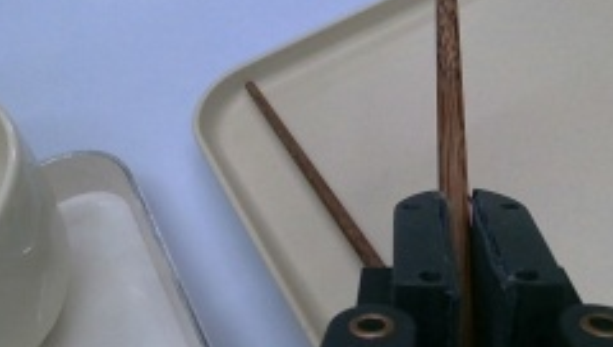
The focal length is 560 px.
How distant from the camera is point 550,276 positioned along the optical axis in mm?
68

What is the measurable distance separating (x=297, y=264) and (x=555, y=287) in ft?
0.465

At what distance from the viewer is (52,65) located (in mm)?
323

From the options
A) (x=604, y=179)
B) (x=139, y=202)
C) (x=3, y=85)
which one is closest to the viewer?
(x=604, y=179)

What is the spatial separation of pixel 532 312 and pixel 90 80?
11.17 inches

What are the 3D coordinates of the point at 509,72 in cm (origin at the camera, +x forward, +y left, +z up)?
(24.3, -9.2, 4.6)

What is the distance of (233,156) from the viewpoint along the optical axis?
0.244m

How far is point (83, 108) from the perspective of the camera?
29.5 centimetres

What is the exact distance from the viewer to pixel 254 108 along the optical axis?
0.261 meters

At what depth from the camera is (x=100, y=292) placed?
21.6 centimetres

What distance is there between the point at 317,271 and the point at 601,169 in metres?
0.115

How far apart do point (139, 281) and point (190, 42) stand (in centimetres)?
14.6

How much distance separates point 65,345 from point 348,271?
0.333 ft

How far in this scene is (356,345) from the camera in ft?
0.203

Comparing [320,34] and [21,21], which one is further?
[21,21]

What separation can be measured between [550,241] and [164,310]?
5.48 inches

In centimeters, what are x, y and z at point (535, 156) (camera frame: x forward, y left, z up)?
(21.0, -9.1, 0.7)

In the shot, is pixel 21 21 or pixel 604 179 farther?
pixel 21 21

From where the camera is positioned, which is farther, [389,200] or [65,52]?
[65,52]

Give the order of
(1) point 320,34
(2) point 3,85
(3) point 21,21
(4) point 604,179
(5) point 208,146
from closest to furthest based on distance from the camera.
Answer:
1. (4) point 604,179
2. (5) point 208,146
3. (1) point 320,34
4. (2) point 3,85
5. (3) point 21,21

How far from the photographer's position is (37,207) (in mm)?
176

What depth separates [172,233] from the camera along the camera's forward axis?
0.755 feet

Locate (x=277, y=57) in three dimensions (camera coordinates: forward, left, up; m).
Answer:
(0.271, 0.012, 0.054)
